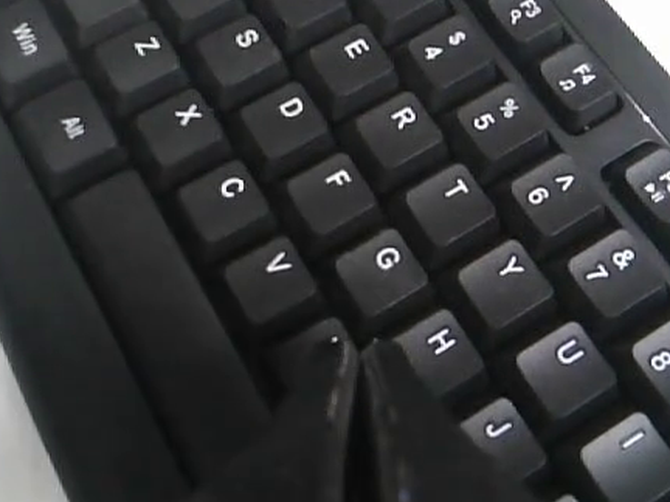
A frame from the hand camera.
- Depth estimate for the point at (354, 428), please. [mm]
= 98
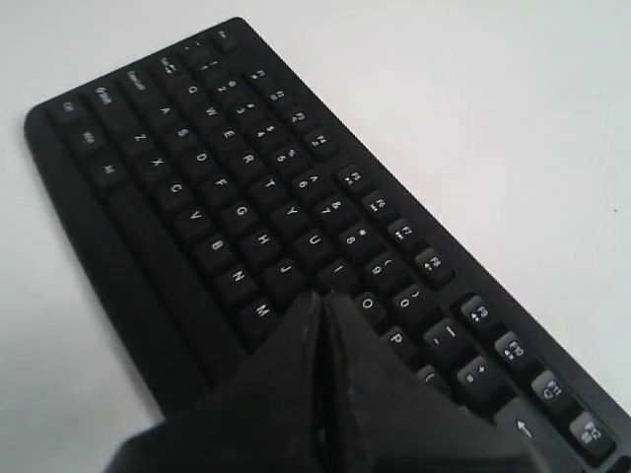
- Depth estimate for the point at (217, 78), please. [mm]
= 268
